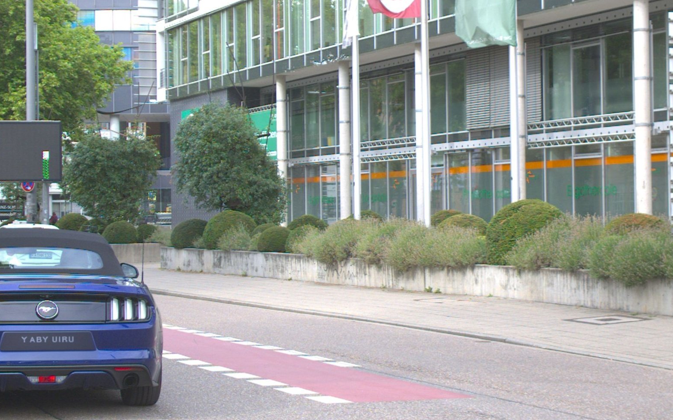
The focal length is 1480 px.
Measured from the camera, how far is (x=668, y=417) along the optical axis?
38.1ft

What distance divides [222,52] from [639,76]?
2271cm

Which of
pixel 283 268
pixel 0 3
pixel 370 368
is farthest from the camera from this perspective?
pixel 0 3

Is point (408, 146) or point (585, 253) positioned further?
point (408, 146)

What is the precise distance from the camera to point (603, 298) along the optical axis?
2189 centimetres

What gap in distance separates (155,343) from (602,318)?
38.0 ft

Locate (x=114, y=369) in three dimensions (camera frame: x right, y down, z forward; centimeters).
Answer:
(-154, 109, 1017)

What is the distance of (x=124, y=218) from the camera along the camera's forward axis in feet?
159

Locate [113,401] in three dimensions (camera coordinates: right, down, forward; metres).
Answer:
(-1.70, 1.45, 11.26)

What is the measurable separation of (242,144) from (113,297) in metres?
27.9

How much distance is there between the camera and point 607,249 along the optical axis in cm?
2143

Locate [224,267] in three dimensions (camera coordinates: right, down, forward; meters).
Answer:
(-2.86, 1.46, 37.64)

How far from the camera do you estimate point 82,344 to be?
33.0 feet

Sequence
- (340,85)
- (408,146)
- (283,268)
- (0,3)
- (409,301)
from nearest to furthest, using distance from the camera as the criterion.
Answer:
(409,301)
(283,268)
(408,146)
(340,85)
(0,3)

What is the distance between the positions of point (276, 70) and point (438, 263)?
29954 millimetres

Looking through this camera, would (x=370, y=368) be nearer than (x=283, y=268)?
Yes

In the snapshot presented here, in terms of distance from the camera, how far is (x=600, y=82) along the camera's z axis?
4127 cm

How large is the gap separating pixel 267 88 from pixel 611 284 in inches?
1503

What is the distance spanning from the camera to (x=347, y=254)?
98.3 feet

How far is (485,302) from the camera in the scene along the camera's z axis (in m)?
24.3

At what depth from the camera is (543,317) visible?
21.4 meters

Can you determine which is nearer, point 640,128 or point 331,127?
point 640,128

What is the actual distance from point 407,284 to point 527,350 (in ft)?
33.9
